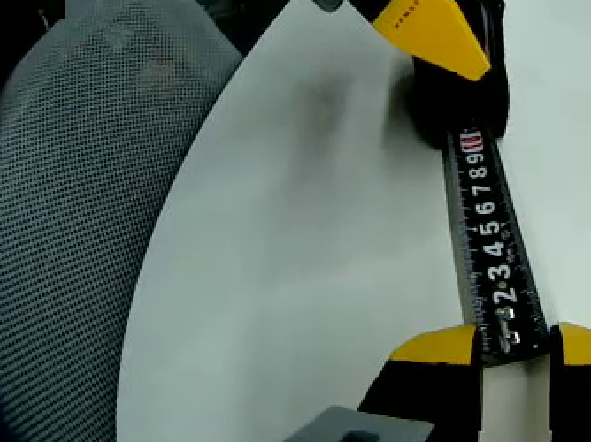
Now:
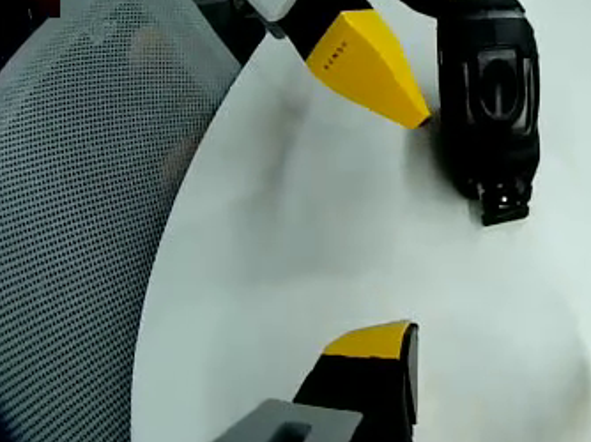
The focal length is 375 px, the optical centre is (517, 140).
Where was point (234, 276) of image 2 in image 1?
[223, 239]
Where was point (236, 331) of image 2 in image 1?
[220, 289]
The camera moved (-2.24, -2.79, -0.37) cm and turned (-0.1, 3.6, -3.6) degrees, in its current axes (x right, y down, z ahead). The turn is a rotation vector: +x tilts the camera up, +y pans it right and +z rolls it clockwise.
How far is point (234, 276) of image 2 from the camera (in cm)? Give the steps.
Match in image 1: (223, 239)
Lens distortion: too large to triangulate
Estimated depth ≈ 14.3 cm
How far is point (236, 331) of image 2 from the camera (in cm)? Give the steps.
Match in image 1: (220, 289)
Lens distortion: too large to triangulate
Estimated depth ≈ 12.3 cm
